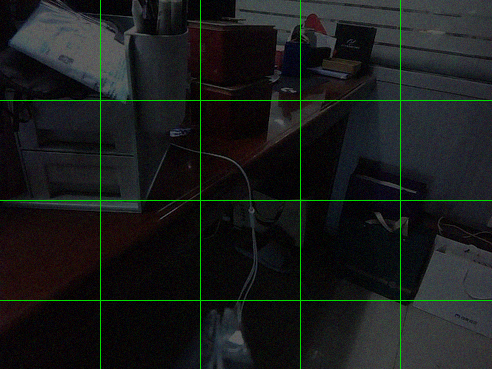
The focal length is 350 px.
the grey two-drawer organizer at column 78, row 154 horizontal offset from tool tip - left by 179 millimetres
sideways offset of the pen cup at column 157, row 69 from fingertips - left by 86 millimetres
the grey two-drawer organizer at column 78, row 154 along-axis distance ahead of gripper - 267 millimetres
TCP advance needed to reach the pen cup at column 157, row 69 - 281 millimetres
